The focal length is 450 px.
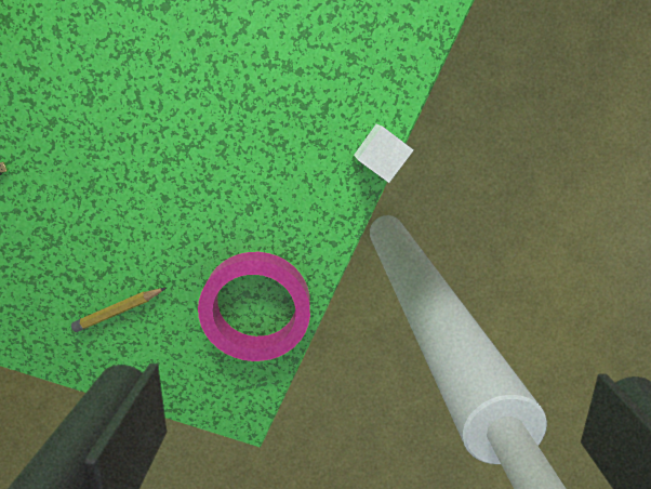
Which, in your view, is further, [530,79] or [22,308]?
[530,79]

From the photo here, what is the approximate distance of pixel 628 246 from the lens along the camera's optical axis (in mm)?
1216

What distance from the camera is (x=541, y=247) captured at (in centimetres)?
120.7

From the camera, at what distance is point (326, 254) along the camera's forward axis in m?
0.421

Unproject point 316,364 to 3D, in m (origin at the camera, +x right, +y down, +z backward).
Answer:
(-0.027, 0.347, -1.292)

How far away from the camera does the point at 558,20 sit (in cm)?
103.3

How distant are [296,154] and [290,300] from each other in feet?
0.460

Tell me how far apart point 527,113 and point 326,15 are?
898mm

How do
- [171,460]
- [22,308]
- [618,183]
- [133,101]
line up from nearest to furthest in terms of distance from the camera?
[133,101], [22,308], [618,183], [171,460]

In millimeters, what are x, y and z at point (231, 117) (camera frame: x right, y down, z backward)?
(-79, -108, -379)

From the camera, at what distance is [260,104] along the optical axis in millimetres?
377

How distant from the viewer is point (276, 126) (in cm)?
38.3

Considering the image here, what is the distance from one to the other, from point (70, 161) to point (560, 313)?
50.59 inches

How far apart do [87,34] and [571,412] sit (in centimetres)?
156.2

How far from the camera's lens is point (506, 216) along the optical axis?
3.858 feet

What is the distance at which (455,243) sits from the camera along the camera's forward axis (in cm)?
119.4

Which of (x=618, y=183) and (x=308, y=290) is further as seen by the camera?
(x=618, y=183)
